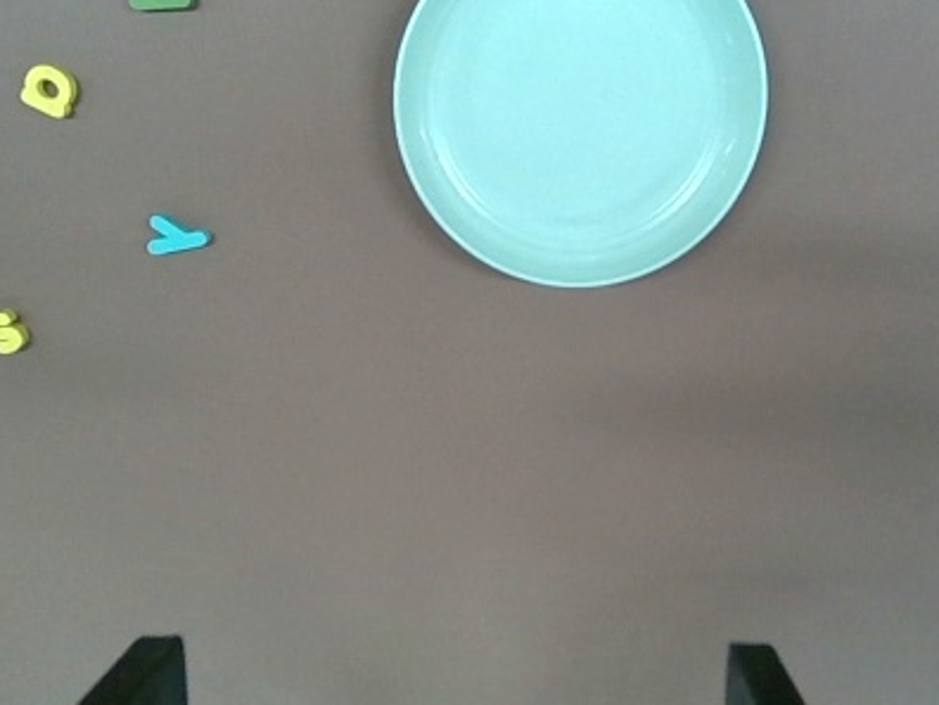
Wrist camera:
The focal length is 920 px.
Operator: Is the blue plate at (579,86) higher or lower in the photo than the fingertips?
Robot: Higher.
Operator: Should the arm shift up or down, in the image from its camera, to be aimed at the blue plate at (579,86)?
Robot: Up.
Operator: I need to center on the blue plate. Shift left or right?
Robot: Right.
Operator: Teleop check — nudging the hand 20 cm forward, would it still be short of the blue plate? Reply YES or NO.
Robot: YES.
